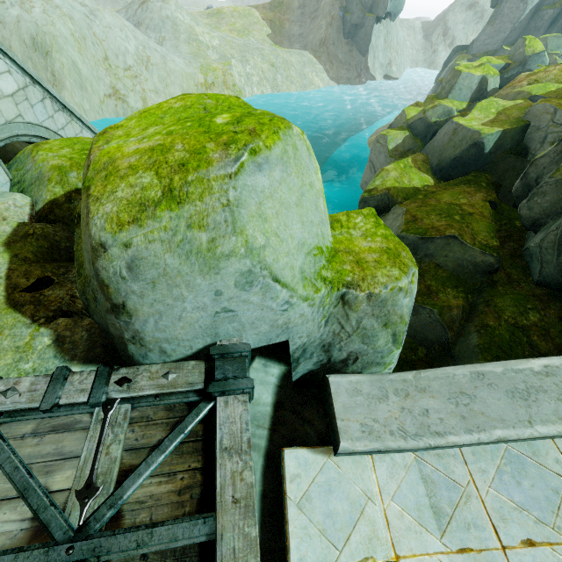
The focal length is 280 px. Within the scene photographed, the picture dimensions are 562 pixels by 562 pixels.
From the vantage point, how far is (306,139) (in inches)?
130

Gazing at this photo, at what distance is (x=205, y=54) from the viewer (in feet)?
114

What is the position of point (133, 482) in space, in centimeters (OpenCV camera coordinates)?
(-123, 169, 236)

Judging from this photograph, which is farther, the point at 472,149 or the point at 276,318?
the point at 472,149

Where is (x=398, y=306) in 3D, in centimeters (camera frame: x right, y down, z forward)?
(154, 33, 369)

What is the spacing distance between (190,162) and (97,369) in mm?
2348

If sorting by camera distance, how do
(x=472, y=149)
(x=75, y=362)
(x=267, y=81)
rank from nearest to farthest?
(x=75, y=362), (x=472, y=149), (x=267, y=81)

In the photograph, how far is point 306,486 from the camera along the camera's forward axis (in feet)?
8.30

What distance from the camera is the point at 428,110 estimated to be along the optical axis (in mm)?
18797

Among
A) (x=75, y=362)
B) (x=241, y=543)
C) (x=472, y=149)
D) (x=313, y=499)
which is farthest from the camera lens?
(x=472, y=149)

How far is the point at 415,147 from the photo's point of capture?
1958 centimetres

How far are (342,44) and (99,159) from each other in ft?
192

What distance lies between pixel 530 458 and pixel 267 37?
194 ft

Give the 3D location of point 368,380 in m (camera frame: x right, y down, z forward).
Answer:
(0.93, 1.07, 3.01)

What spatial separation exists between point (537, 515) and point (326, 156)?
4397 cm

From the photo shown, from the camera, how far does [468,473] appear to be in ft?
8.87

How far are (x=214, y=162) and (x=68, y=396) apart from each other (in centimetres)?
268

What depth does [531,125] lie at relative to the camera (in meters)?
14.6

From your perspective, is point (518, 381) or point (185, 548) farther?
point (518, 381)

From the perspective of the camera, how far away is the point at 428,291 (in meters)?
10.5

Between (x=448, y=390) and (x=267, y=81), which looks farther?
(x=267, y=81)

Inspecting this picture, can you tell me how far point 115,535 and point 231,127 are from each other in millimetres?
3602

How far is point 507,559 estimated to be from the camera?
2.30 m
